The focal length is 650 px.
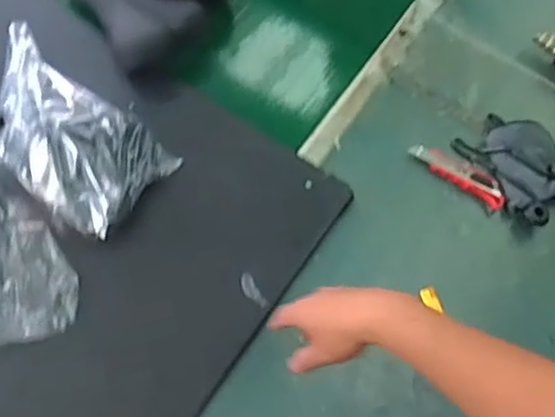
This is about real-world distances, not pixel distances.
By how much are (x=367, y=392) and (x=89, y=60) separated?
0.696 metres

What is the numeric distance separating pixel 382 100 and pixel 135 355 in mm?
558

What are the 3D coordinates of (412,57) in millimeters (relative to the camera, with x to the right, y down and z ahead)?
(233, -259, 1107)

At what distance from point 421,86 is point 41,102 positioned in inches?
23.83

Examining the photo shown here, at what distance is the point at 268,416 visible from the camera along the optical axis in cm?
86.9

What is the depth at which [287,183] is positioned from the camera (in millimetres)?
952

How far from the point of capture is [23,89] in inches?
35.28

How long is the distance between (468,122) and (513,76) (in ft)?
0.436

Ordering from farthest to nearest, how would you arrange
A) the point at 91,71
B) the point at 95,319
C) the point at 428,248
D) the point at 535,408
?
the point at 91,71
the point at 428,248
the point at 95,319
the point at 535,408

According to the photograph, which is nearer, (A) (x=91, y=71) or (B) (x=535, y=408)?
(B) (x=535, y=408)

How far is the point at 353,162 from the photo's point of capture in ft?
3.325

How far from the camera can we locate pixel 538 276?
3.222 ft

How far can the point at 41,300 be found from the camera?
0.859 metres

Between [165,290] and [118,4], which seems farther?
[118,4]

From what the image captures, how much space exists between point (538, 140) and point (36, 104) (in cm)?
76.0

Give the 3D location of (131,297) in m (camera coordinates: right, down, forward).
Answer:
(-0.198, 0.121, 0.877)

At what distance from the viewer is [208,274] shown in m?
0.897

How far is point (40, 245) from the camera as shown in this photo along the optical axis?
2.888ft

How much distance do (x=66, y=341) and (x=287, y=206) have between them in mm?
352

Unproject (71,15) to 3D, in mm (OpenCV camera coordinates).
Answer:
(-355, -333, 1114)

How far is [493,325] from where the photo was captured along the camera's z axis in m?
0.941

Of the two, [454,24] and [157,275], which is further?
[454,24]

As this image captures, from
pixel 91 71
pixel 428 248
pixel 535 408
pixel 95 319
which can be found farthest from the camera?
pixel 91 71
